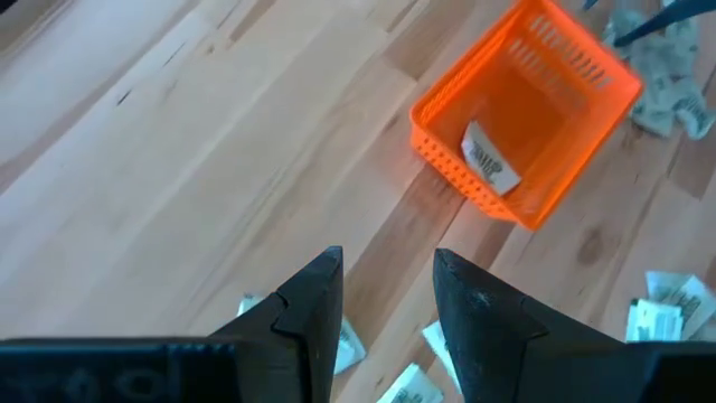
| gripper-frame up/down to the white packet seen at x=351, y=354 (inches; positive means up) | -5 |
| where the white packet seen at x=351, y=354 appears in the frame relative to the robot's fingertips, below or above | below |
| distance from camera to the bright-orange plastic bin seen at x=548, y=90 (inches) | 12 |
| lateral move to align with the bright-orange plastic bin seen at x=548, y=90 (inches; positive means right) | 6 |
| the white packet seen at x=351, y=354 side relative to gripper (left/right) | left |
